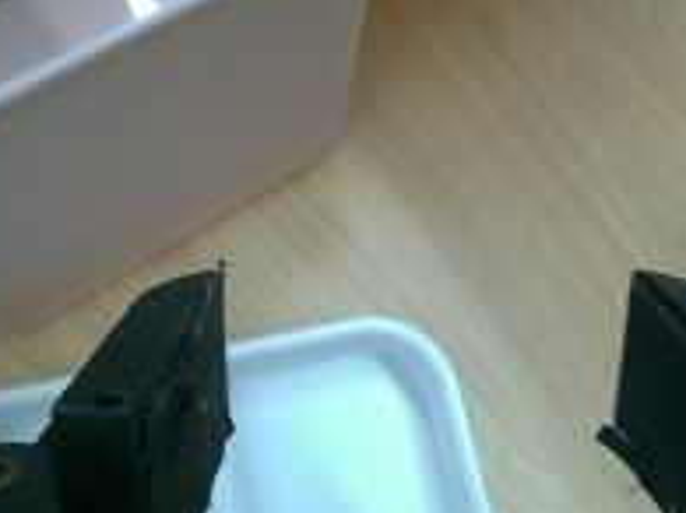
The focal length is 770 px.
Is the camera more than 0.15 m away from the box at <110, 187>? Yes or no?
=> yes
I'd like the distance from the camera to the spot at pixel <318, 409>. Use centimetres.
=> Around 25.2 cm.
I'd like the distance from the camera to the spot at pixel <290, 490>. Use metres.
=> 0.244 m, roughly.
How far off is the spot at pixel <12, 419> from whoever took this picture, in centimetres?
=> Somewhere near 24.0 cm.
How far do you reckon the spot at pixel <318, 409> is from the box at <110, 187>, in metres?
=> 0.100 m or so.
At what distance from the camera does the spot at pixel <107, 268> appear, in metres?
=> The depth is 0.248 m.
